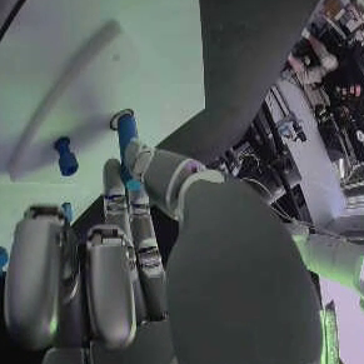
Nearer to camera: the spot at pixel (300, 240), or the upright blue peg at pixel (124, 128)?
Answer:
the upright blue peg at pixel (124, 128)
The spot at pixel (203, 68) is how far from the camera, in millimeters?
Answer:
159 mm
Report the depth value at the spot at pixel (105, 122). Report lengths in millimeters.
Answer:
127 mm
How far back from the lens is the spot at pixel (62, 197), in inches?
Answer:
6.6 in
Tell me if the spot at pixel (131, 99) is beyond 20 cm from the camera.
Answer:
nope
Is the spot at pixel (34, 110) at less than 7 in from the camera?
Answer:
yep
